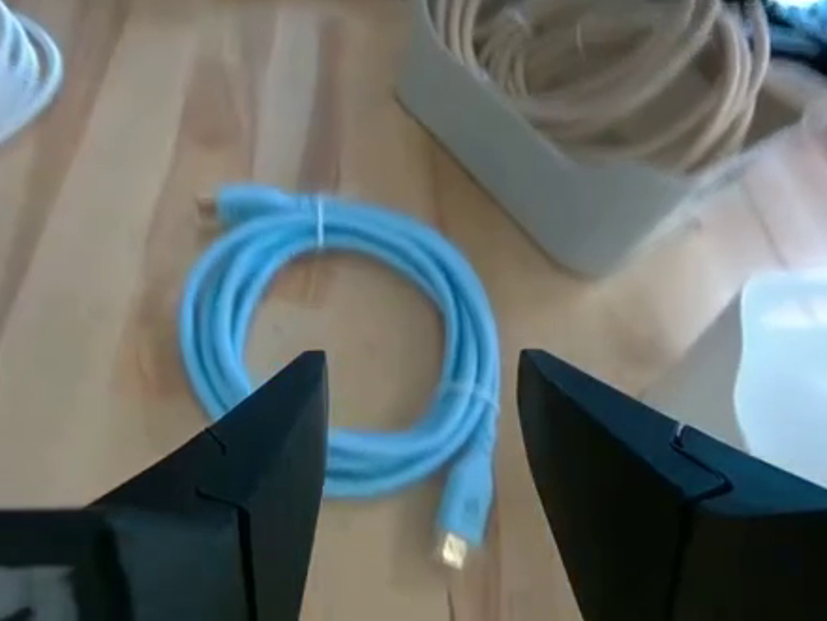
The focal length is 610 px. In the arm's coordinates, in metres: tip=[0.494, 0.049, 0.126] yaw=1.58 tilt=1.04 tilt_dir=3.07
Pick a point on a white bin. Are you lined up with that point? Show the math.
White bin: pixel (826, 378)
Going straight down, the gripper lands at: (350, 570)
Offset right in the picture ≈ 0.231 m
Offset up in the picture ≈ 0.096 m
Picture right, in the arm's axes = (cos(yaw), sin(yaw)) = (cos(1.58), sin(1.58)) = (-0.009, 1.000)
Picture up, in the arm's axes = (-sin(yaw), cos(yaw)) = (-1.000, -0.009)
Move = offset right · picture right + offset up · picture up = 0.231 · (-0.009, 1.000) + 0.096 · (-1.000, -0.009) = (-0.098, 0.230) m
Goal = tip + move = (0.494, 0.049) + (-0.098, 0.230) = (0.396, 0.279) m
Length of the move = √((-0.098)² + 0.230²) = 0.250 m
Lined up (within 0.02 m)? 0.250 ≥ 0.02, so no
